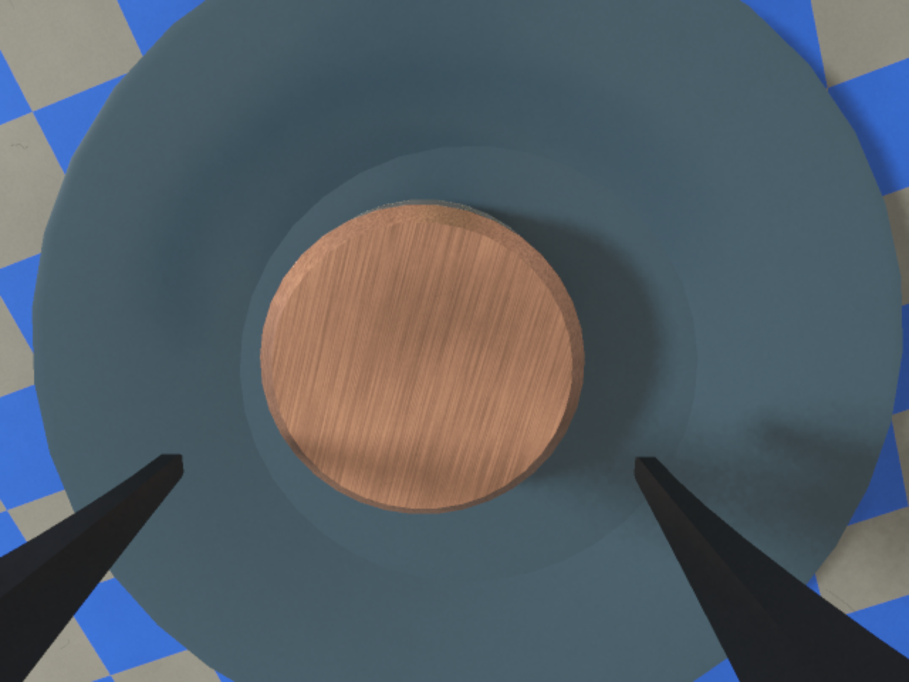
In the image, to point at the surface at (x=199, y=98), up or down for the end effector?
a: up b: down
a: up
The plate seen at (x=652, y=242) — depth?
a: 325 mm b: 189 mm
b: 189 mm
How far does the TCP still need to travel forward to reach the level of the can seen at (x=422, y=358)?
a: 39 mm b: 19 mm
b: 19 mm
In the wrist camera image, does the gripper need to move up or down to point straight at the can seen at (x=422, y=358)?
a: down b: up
b: up
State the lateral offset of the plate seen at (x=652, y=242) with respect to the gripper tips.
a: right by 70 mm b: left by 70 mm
a: right by 70 mm
